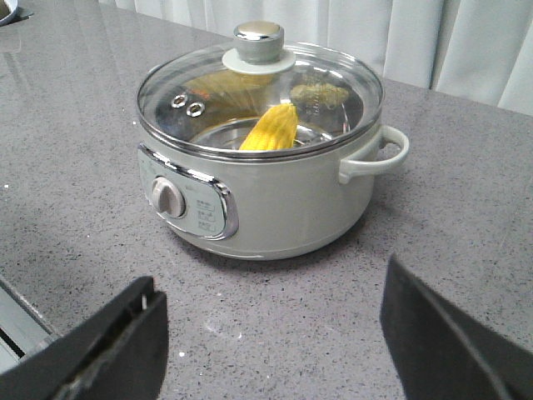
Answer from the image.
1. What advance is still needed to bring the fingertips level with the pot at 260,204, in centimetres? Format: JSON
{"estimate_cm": 21.7}
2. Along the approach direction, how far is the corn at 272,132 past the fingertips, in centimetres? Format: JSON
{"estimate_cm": 33.1}
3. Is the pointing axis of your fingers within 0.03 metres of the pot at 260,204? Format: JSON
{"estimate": false}
